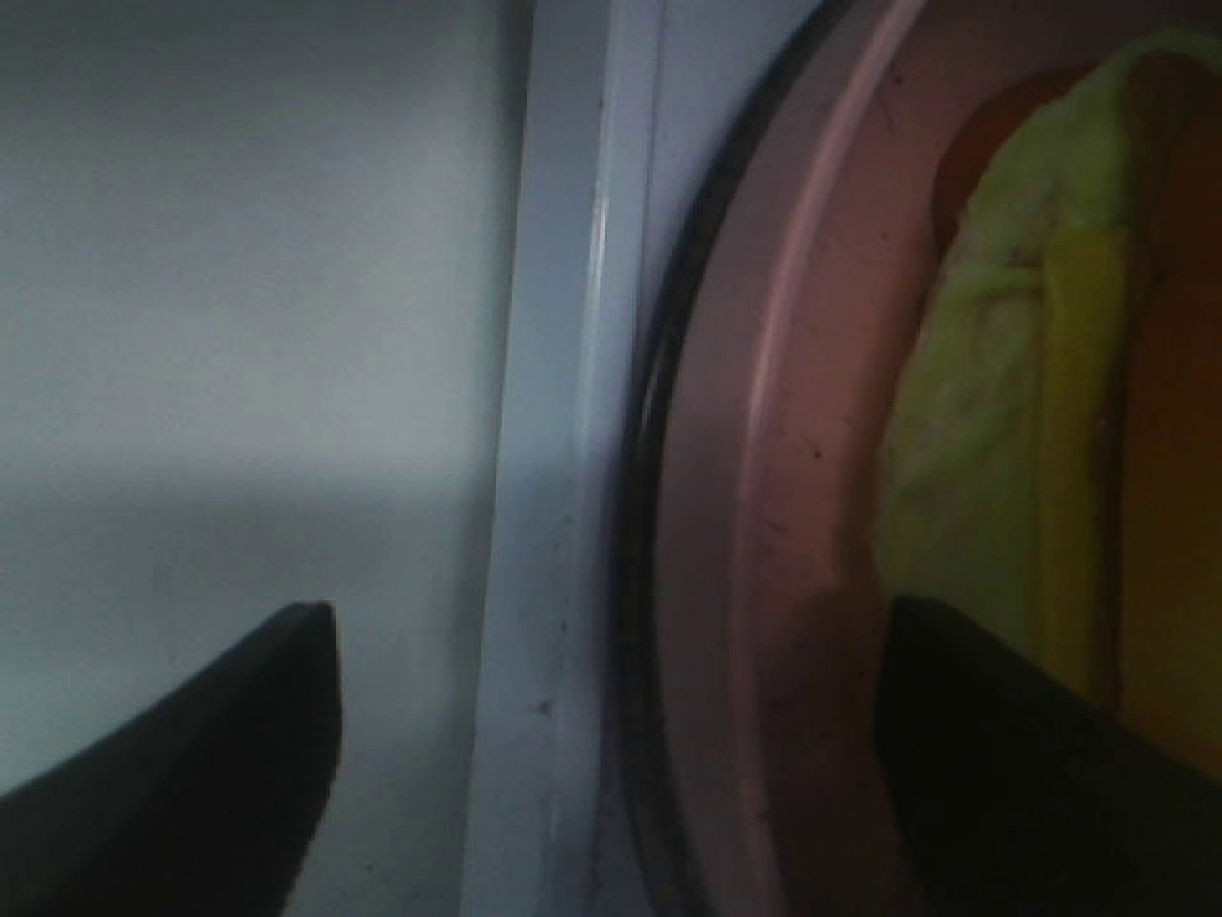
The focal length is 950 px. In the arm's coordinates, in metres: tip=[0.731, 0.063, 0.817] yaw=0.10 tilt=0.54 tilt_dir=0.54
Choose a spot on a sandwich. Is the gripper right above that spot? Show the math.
Sandwich: at (1012, 419)
Where the gripper would land: (564, 634)
Error right in the image ~ 0.057 m
Error up in the image ~ 0.030 m
Image right, in the arm's axes = (cos(yaw), sin(yaw)) = (cos(0.10), sin(0.10)) = (0.995, 0.100)
Image up, in the arm's axes = (-sin(yaw), cos(yaw)) = (-0.100, 0.995)
Move = error right * image right + error up * image up = 0.057 * (0.995, 0.100) + 0.030 * (-0.100, 0.995) = (0.054, 0.036) m
Goal = tip + move = (0.731, 0.063) + (0.054, 0.036) = (0.785, 0.099) m
Length of the move = sqrt(0.054**2 + 0.036**2) = 0.065 m
Lined up (within 0.02 m)? 0.065 >= 0.02, so no
